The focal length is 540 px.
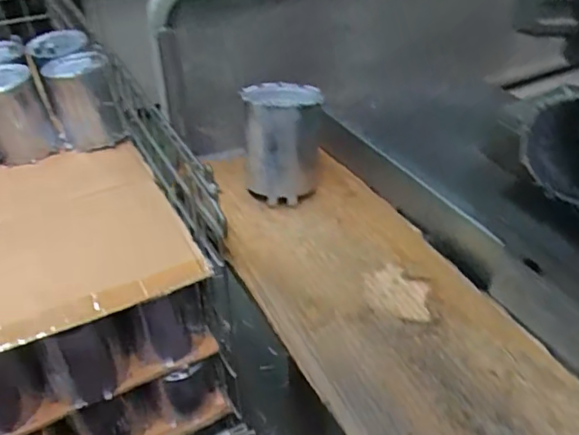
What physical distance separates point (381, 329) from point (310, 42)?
47.9 centimetres

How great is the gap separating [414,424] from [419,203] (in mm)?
404

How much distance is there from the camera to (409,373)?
0.464 metres

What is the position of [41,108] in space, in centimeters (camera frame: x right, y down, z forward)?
(-36.5, -16.1, 79.5)

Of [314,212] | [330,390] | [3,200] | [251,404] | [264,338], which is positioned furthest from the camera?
[264,338]

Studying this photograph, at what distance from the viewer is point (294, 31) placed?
2.497ft

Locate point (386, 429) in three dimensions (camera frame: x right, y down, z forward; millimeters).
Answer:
(76, 165, 420)

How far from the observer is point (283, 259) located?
561 mm

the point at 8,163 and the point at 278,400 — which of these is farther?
the point at 278,400

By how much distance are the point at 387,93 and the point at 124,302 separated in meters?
0.610

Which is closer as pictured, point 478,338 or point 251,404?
point 478,338

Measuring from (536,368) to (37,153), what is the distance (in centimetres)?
69.5

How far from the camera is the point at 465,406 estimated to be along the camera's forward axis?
43.2 cm

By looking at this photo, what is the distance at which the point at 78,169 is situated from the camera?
77.1 cm

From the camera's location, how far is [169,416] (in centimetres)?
73.2

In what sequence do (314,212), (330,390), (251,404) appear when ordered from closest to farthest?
1. (330,390)
2. (314,212)
3. (251,404)

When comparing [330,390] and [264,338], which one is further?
[264,338]

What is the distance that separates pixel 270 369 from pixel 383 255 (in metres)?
0.892

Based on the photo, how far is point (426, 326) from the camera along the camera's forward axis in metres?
0.493

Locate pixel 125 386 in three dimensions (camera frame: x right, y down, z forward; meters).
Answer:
(-0.190, 0.196, 0.624)

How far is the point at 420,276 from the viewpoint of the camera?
543 millimetres

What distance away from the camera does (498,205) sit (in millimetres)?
515

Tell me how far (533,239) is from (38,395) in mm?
543
